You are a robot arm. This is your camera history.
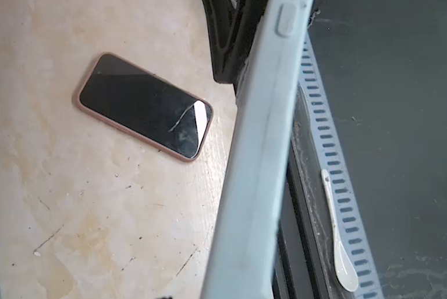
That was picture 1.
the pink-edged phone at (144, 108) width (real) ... 73 mm
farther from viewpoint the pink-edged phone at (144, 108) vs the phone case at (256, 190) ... the pink-edged phone
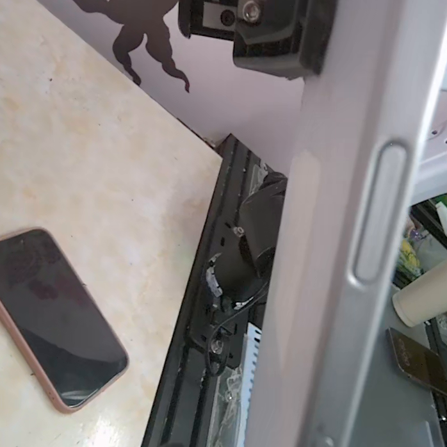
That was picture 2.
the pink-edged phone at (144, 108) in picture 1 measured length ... 151 mm
